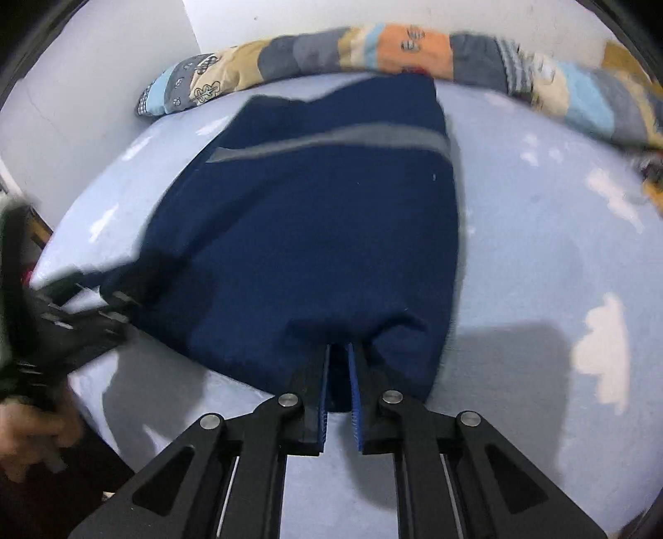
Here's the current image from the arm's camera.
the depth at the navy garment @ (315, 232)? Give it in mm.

143 mm

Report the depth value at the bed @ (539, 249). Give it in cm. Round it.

15 cm

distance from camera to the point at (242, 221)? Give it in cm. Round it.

16 cm

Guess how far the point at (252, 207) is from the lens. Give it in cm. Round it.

16 cm

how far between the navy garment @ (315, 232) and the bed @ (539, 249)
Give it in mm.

172 mm

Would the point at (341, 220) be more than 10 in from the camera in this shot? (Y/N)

N

